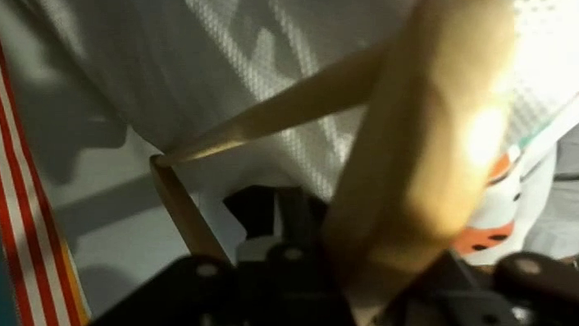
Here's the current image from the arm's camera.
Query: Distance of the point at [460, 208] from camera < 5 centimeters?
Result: No.
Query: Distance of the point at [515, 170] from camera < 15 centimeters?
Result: No.
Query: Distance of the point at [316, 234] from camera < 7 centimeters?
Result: No.
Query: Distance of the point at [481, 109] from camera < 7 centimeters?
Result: No.
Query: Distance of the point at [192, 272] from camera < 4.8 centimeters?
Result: No.
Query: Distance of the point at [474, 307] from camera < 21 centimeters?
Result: Yes.
